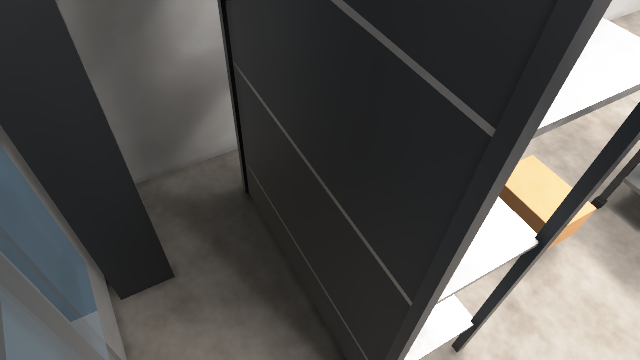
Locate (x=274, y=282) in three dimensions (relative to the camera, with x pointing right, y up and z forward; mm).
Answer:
(-263, -591, 2474)

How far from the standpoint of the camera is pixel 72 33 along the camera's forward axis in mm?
2060

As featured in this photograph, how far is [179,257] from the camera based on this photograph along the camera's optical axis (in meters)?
2.55

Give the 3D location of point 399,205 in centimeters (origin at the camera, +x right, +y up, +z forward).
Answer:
(21.8, -7.0, 117.5)

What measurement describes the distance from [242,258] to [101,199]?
3.171ft

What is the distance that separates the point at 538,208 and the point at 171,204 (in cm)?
223.7

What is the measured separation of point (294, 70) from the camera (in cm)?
148.3

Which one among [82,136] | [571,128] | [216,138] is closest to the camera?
[82,136]

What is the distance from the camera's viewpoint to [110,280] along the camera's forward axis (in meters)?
2.20

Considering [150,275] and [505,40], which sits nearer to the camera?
[505,40]

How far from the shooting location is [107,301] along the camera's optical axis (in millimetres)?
2259

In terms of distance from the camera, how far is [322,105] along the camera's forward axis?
138.3 cm

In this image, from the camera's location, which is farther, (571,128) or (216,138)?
(571,128)

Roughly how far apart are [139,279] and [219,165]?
1.00m

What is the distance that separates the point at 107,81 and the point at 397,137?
73.93 inches

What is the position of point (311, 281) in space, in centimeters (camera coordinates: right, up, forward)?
(-4.5, -54.0, 228.1)

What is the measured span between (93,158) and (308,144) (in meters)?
0.83

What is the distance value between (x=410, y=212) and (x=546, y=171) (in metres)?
1.87

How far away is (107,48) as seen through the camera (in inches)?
86.29

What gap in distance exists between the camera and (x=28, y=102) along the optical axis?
4.542 feet

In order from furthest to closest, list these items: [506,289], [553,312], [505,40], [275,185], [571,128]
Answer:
[571,128]
[553,312]
[275,185]
[506,289]
[505,40]

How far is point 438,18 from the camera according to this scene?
801mm

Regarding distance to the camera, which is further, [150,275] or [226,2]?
[150,275]
